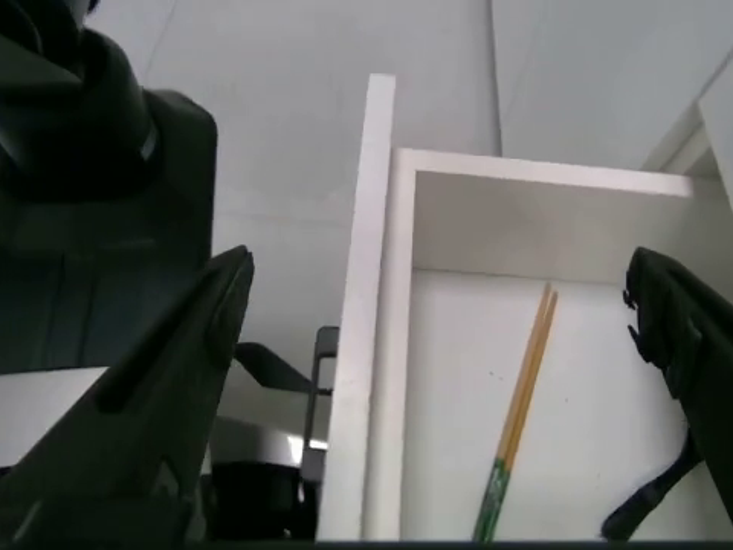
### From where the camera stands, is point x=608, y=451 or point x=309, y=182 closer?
point x=608, y=451

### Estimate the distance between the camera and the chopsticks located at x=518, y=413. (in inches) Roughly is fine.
roughly 15 inches

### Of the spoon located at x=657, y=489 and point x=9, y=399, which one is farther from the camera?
the spoon located at x=657, y=489

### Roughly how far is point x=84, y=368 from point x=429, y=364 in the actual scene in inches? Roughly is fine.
roughly 10 inches

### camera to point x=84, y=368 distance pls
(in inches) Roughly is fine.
roughly 12 inches

